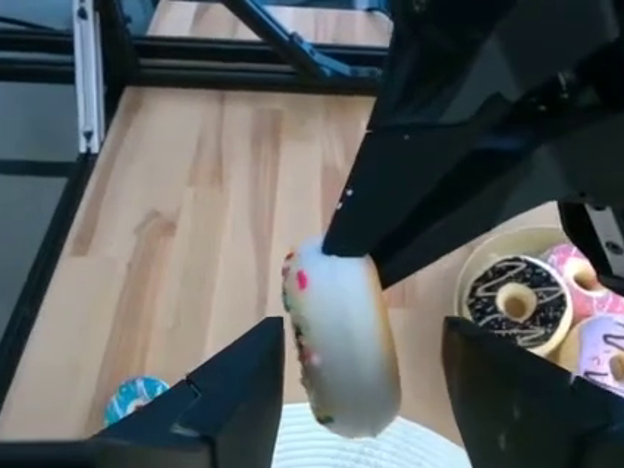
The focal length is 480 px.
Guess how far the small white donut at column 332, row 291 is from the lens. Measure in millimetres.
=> Looks like 95 mm.
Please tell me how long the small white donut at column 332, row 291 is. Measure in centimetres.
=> 4.4 cm or so.
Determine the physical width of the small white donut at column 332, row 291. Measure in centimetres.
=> Somewhere near 1.9 cm.
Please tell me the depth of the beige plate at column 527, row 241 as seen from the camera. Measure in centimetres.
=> Roughly 43.6 cm.
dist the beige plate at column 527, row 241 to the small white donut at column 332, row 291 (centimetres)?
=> It's about 38.7 cm.
